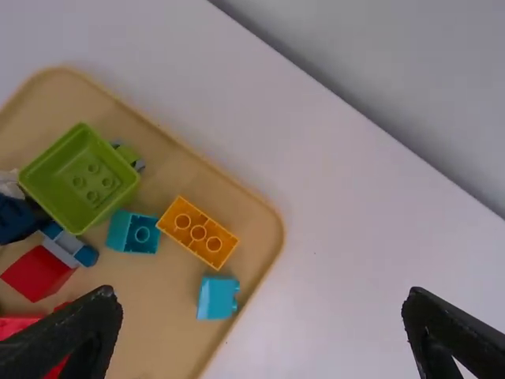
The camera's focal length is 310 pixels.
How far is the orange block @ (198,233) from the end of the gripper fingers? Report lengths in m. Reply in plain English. Straight-line range from the fingertips to the orange block @ (198,233): 0.175 metres.
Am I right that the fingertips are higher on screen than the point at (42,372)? Yes.
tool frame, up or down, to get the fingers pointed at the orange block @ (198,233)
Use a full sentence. For pointing at the orange block @ (198,233), the required vertical shift in the gripper's own frame is down.
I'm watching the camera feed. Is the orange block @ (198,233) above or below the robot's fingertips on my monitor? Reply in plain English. In the frame, the orange block @ (198,233) is above the robot's fingertips.
